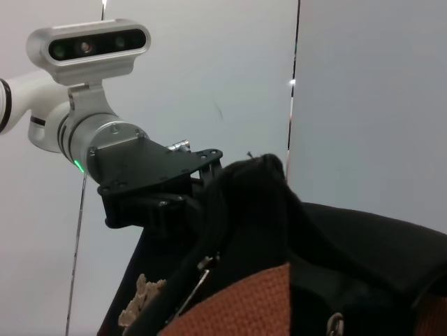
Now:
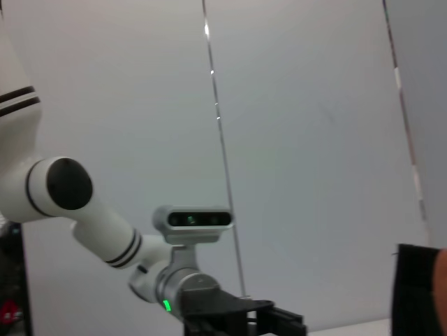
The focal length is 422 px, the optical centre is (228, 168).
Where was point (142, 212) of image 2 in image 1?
out of view
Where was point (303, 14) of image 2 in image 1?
out of view
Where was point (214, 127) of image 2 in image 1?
hidden
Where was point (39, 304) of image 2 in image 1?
out of view
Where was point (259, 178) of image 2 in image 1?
hidden
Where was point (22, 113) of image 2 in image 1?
out of view
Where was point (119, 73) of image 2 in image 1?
out of view
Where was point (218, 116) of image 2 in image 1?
hidden
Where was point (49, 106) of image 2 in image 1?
out of view
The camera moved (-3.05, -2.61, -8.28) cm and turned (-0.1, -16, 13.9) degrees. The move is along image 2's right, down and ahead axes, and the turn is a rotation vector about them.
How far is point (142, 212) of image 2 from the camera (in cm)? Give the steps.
Same point in image 1: out of view, so can't triangulate
Depth ≈ 82.3 cm
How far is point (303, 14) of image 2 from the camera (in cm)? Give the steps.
Same point in image 1: out of view, so can't triangulate
Depth ≈ 91.4 cm
